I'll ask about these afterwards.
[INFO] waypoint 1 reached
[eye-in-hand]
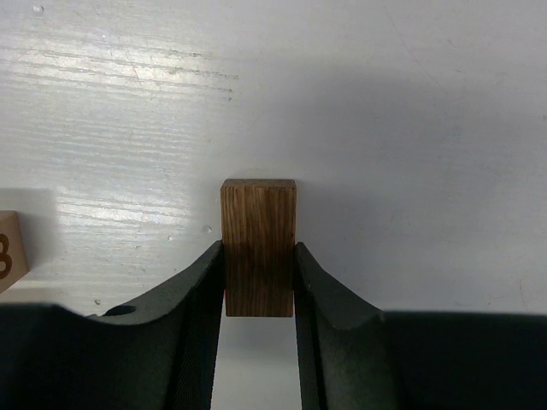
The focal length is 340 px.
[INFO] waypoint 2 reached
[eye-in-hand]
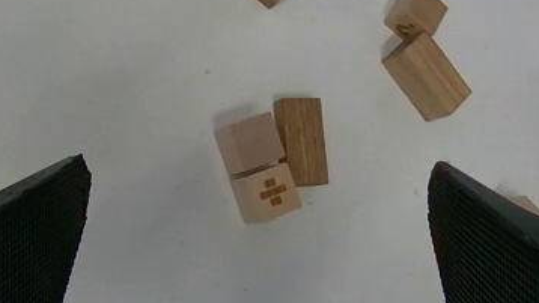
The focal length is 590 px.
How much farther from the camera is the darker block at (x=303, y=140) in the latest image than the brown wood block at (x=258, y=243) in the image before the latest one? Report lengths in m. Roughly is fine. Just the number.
0.26
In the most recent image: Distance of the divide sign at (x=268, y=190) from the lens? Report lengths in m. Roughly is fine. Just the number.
0.36
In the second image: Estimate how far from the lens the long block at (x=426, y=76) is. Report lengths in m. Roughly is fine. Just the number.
0.43
